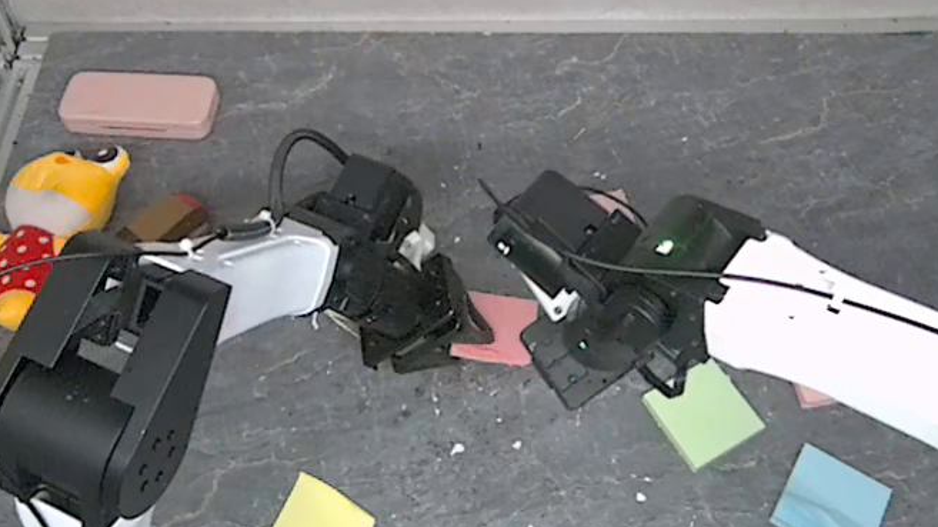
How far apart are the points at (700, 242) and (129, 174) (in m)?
0.675
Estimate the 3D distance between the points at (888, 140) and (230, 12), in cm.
77.0
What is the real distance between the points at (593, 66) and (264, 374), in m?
0.510
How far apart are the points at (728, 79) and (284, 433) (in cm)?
62.9
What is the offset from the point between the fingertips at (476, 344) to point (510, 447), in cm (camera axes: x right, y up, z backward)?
2.9, -7.9, 4.8
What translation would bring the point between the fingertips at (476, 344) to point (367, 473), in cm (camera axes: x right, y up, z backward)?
-9.5, -9.8, 6.0
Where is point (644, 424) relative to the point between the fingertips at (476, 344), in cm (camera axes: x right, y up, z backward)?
14.9, -6.4, 3.3
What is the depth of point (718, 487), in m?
0.892
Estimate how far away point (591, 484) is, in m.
0.891
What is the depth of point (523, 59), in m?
1.212
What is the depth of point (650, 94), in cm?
117.5
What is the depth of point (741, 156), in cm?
112.3
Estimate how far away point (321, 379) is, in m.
0.954
